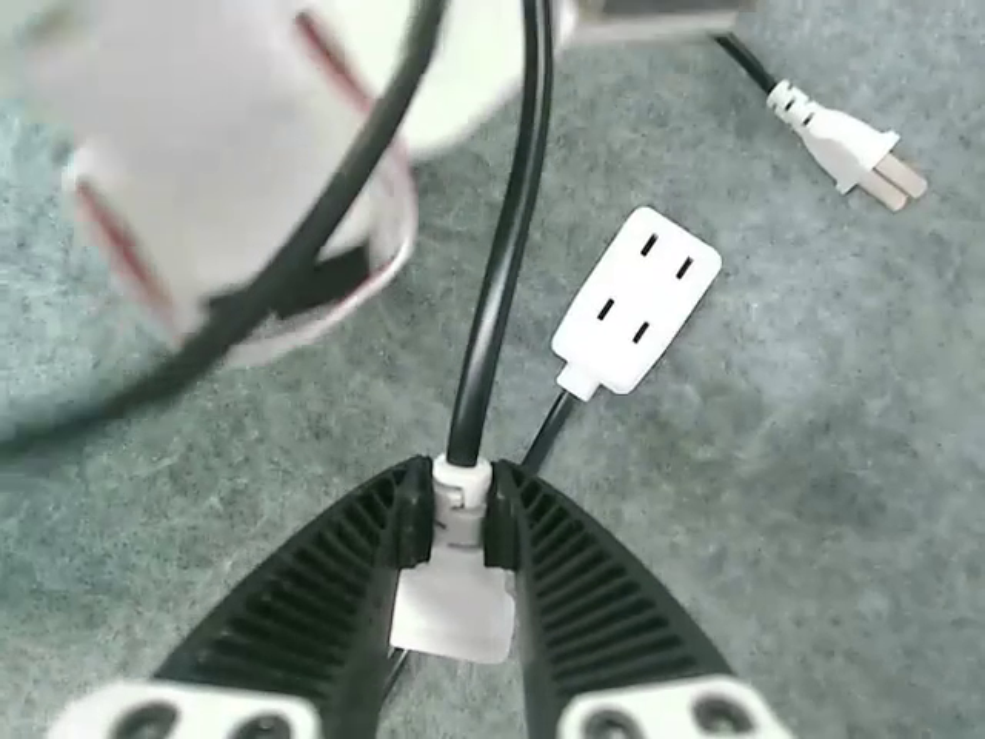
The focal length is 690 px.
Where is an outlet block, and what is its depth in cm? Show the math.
Pixel: (634, 300)
Edges: (574, 393), (684, 229)
Size in the image = √((684 − 574)² + (393 − 229)²) = 197 px
Physical size ≈ 5.7 cm
Depth = focal length × physical size / size in the image = 690 × 5.7 / 197 = 20.0 cm
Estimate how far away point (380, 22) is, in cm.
22.3
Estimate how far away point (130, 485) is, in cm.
21.2
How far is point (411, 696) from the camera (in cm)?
20.9
